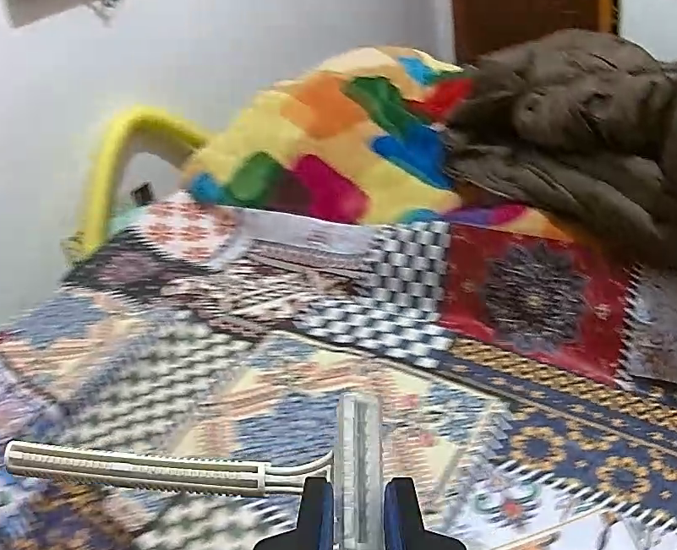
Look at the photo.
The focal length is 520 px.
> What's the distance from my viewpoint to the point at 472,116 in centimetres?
68.3 cm
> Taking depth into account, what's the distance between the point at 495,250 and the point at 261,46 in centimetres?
146.6 cm
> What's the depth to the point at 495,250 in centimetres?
52.2 cm
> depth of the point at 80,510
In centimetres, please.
36.2 cm
